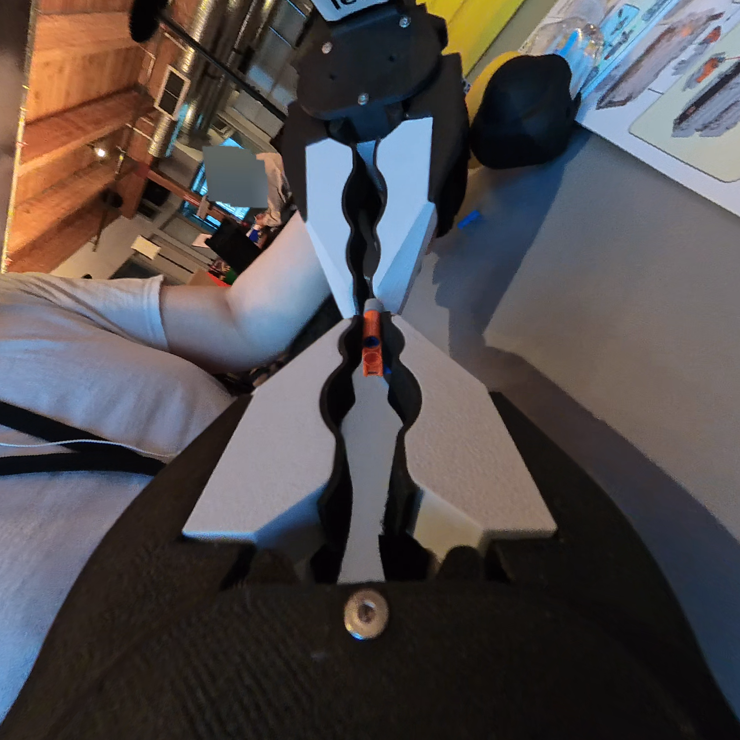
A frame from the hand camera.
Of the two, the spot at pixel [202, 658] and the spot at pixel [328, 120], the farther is the spot at pixel [328, 120].
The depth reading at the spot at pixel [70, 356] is 32.8 centimetres.
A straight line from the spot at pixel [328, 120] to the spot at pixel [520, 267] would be 12.0 centimetres long.
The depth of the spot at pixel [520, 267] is 18.6 centimetres.
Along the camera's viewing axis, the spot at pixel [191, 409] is 35.1 centimetres out.
